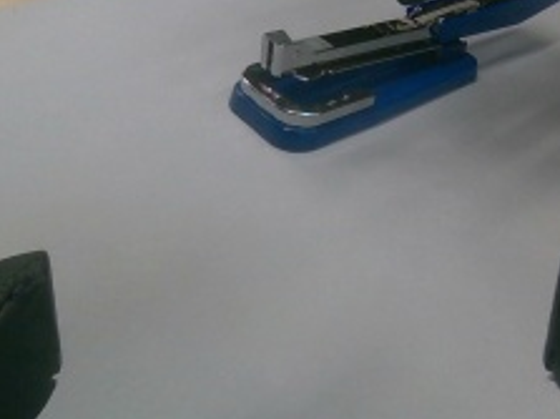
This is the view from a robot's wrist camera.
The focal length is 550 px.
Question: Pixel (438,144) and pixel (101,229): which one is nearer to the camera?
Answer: pixel (101,229)

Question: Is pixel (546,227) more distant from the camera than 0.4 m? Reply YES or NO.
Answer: NO

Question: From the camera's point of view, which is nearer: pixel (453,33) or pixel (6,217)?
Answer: pixel (6,217)

